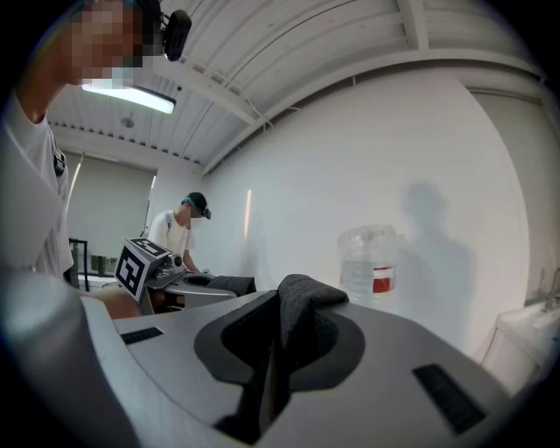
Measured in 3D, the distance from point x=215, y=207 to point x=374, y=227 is 86.6 inches.
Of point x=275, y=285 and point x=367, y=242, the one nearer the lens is point x=367, y=242.
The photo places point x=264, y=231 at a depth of 48.8 inches.
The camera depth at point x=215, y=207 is 80.9 inches.
